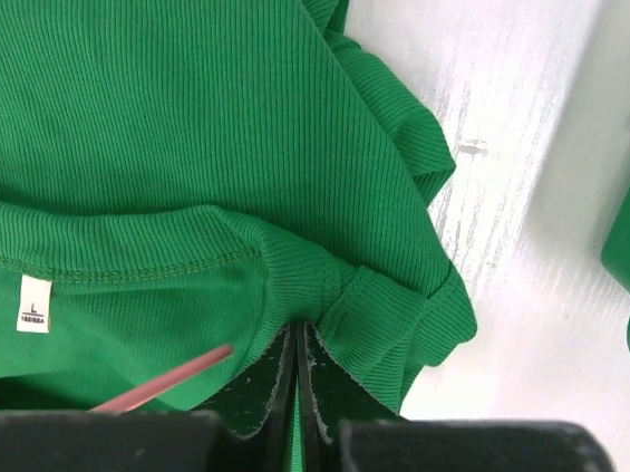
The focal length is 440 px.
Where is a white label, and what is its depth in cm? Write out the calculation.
Pixel: (34, 312)
Opposite edges: (32, 331), (38, 279)
Size in pixels = √((38 - 32)² + (331 - 279)²) = 52 px
Real size ≈ 1.7 cm
Distance from the camera = focal length × real size / size in pixels = 440 × 1.7 / 52 = 14.4 cm
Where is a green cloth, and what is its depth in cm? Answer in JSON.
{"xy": [214, 173], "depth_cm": 13.4}
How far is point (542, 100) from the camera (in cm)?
14.7
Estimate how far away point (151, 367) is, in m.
0.165
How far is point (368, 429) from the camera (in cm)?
3.4
